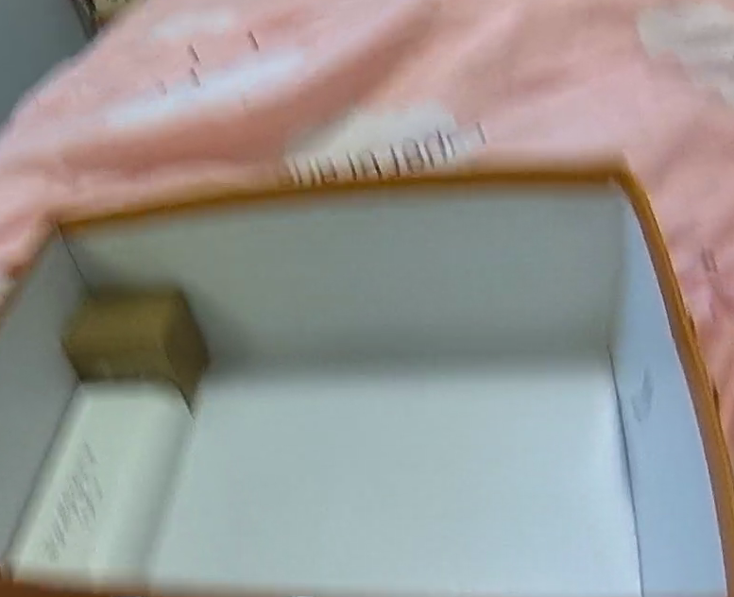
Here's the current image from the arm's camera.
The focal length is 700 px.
What's the z-distance of the surface at 524,444 from the camera?
Answer: Approximately 33.2 centimeters.
Depth estimate for the surface at 110,428, please.
Answer: Somewhere near 33.7 centimeters.
Can you tell how far the surface at 281,570 is from the camera?
Answer: It's 29.7 centimeters away.
In this picture, how far from the camera is the surface at 234,471?
Answer: Maybe 34.1 centimeters.
Estimate, in the real 3D scene, the distance from the surface at 110,428 to the surface at 53,379.
Answer: 4.2 centimeters
